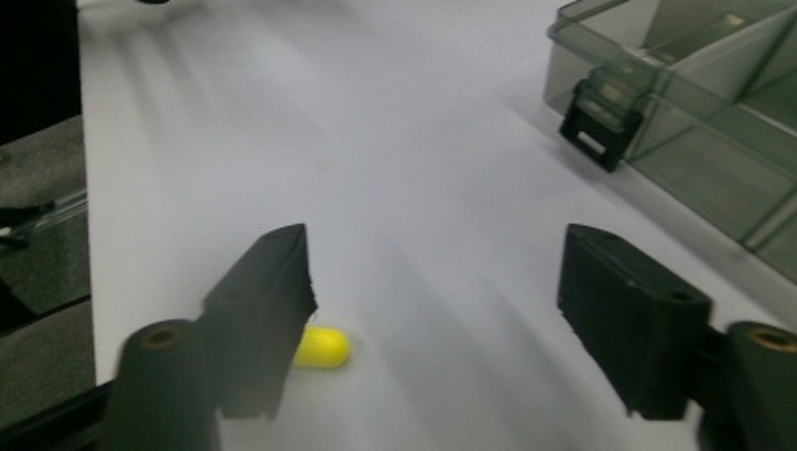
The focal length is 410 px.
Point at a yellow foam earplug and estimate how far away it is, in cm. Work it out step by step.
Pixel: (322, 352)
Endpoints: (319, 367), (325, 330)
Span in the image = sqrt((325 - 319)^2 + (367 - 330)^2) = 37 px
Physical span ≈ 1.1 cm
Depth = focal length * physical span / span in the image = 410 * 1.1 / 37 = 12.2 cm
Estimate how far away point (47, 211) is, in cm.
123.8
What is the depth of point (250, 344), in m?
0.068
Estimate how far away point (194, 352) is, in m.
0.062
